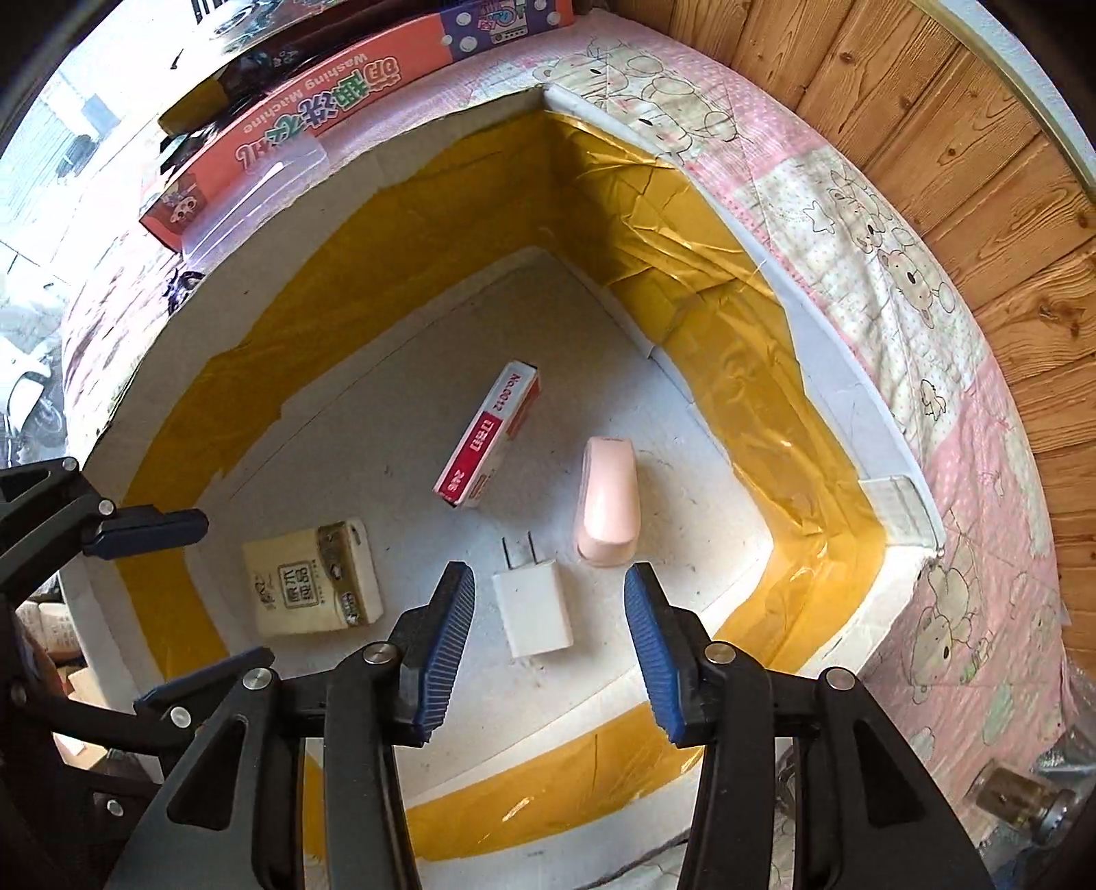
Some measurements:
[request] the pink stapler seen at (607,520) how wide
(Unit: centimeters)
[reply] 3 centimeters.
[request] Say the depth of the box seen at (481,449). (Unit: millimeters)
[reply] 183 millimeters.
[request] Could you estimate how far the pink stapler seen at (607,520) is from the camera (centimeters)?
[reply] 17 centimeters.
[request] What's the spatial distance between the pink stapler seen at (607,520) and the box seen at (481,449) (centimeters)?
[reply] 6 centimeters.
